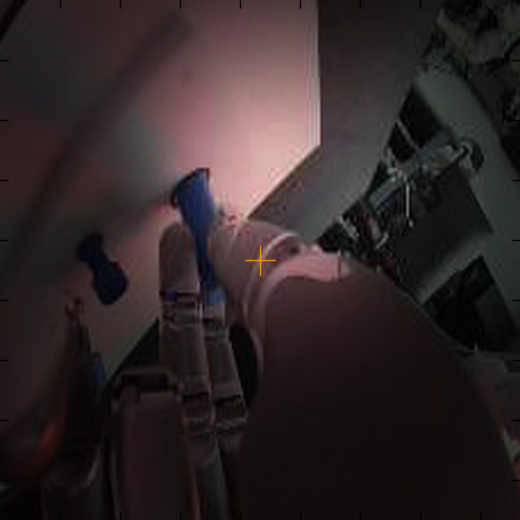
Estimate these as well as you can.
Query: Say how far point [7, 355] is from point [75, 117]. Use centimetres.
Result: Approximately 9.7 centimeters.
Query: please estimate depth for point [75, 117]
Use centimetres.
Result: Depth: 7.7 centimeters.
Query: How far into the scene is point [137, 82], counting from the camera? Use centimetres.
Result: 8.8 centimeters from the camera.
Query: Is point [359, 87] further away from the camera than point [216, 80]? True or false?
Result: true
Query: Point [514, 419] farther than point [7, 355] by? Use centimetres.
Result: That's about 20.1 centimeters.
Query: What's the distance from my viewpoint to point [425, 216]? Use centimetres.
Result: I'd say 135.4 centimeters.
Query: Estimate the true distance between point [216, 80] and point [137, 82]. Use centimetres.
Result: The distance is about 3.6 centimeters.
